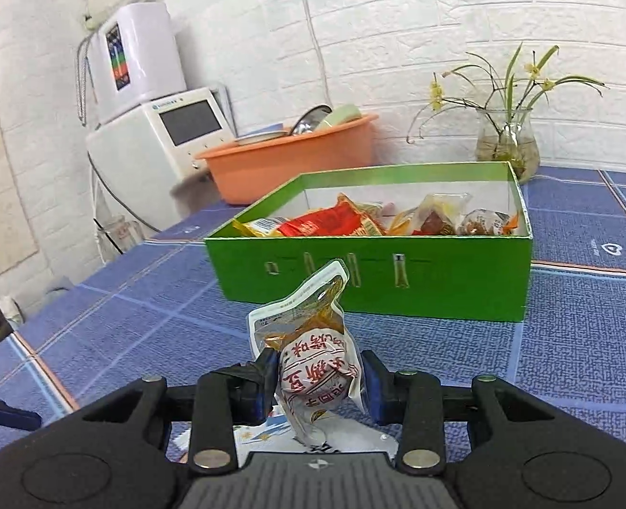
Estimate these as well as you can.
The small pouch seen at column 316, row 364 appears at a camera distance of 5 in.
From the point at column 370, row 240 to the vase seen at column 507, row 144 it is 15 in.
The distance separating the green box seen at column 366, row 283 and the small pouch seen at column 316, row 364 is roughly 6 in.
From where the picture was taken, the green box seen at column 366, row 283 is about 11 in away.
